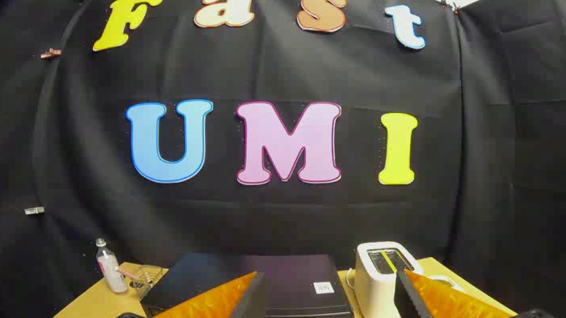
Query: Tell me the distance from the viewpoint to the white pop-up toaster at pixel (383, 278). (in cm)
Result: 42.0cm
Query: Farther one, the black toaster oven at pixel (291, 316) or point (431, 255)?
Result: point (431, 255)
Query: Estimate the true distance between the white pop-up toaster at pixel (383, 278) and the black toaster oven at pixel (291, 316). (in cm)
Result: 22.3cm
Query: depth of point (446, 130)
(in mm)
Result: 954mm
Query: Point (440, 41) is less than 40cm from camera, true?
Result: nope
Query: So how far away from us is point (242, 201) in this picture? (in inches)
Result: 33.6in
